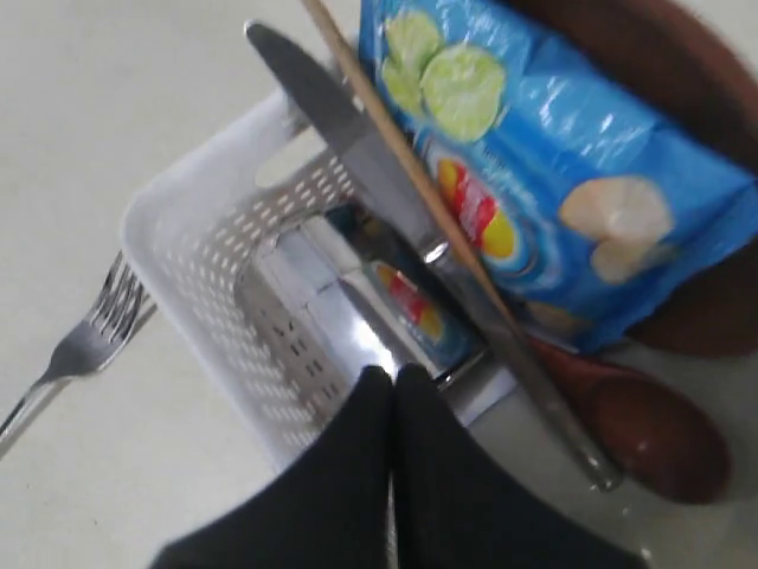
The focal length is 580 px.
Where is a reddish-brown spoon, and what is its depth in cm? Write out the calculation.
Location: (651, 429)
Opposite edges: (601, 443), (654, 383)
Size in the image = √((654 − 601)² + (443 − 383)²) = 80 px
True size ≈ 3.0 cm
Depth = focal length × true size ÷ size in the image = 580 × 3.0 ÷ 80 = 21.8 cm
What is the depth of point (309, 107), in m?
0.200
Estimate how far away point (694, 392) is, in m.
0.232
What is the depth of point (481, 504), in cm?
6.8
